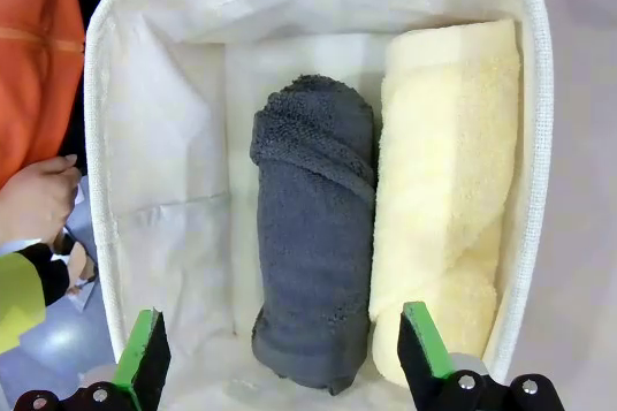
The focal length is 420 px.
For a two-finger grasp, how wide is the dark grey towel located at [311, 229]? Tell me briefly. The dark grey towel located at [311, 229]: about 0.072 meters.
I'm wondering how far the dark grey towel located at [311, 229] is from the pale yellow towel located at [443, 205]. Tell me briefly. 0.078 meters
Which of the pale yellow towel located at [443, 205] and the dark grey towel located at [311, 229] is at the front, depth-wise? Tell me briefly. The pale yellow towel, I think.
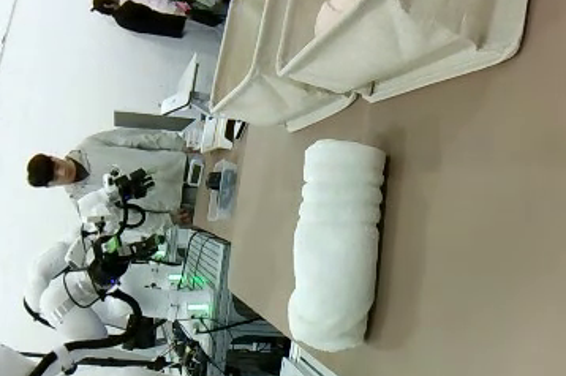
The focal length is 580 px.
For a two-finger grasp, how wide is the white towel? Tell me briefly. The white towel: about 0.085 meters.
